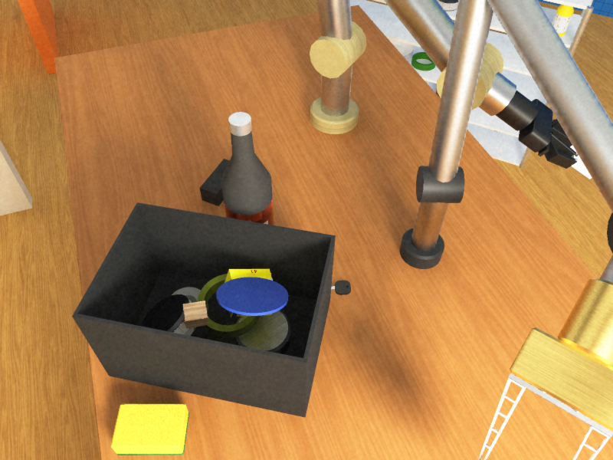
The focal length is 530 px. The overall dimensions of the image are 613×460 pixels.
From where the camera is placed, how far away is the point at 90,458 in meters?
1.411

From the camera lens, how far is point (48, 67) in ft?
8.266

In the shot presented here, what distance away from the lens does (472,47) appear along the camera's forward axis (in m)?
0.666

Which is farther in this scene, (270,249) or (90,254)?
(90,254)

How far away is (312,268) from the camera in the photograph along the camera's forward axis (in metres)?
0.820

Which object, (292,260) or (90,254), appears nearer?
(292,260)

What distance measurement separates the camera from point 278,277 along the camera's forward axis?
857 millimetres

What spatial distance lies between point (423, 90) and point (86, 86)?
0.802m

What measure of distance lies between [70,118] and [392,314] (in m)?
0.835

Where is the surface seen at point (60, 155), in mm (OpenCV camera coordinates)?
(-1003, -305, 2177)

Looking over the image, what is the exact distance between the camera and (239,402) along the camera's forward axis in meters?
0.767

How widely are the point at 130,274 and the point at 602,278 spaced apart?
0.623 meters

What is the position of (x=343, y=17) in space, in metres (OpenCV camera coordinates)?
(0.069, -0.395, 0.990)

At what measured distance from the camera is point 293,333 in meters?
0.843

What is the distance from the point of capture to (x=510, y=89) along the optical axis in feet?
2.821

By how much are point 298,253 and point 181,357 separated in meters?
0.225

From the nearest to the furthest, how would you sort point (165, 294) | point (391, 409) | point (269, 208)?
point (391, 409)
point (269, 208)
point (165, 294)

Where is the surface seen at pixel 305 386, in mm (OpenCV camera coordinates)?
(-1, 199, 679)

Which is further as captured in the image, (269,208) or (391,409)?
(269,208)

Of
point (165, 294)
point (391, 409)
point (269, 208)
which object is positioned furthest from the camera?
point (165, 294)

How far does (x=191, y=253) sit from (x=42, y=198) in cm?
142.8

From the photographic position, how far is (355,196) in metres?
1.043

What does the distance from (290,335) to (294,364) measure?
7.09 inches
